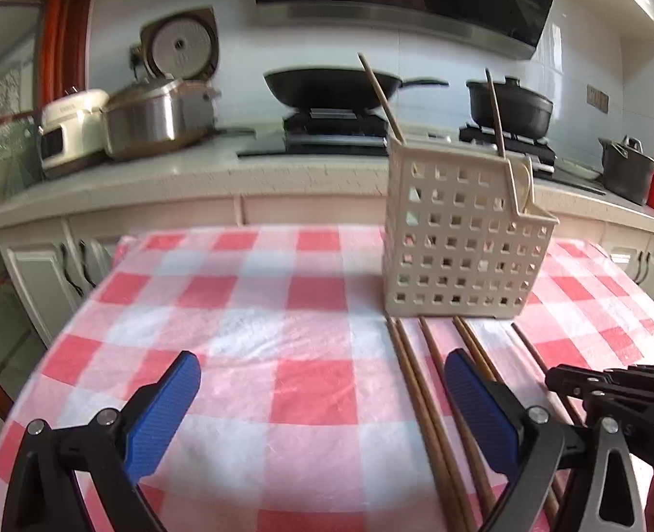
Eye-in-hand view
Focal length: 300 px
Find the depth of the black wok at (324, 87). Measure in centimeters. A rough figure will do.
=> The image puts the black wok at (324, 87) at a depth of 51 cm.
Find the depth of the cream perforated utensil basket at (460, 242). Measure in centimeters. A rough figure will do.
=> The image puts the cream perforated utensil basket at (460, 242) at a depth of 22 cm.
Find the depth of the black lidded pan at (513, 107). Measure in centimeters. A rough figure will do.
=> The image puts the black lidded pan at (513, 107) at a depth of 52 cm.
Find the depth of the steel pot at (155, 116). Measure in centimeters. A rough figure will do.
=> The image puts the steel pot at (155, 116) at a depth of 52 cm.
Find the depth of pixel (284, 342). Measure in centimeters. A rough figure will do.
=> The image puts pixel (284, 342) at a depth of 23 cm.
Find the depth of pixel (453, 151). Measure in centimeters. A rough figure will do.
=> The image puts pixel (453, 151) at a depth of 18 cm.
Pixel (469, 329) or pixel (218, 211), which one's closer?
=> Between pixel (218, 211) and pixel (469, 329), the one that comes first in depth is pixel (469, 329).
Estimate the camera's range to pixel (213, 397). Measure in centimeters. A rough figure will do.
=> In camera coordinates, pixel (213, 397) has a depth of 18 cm.
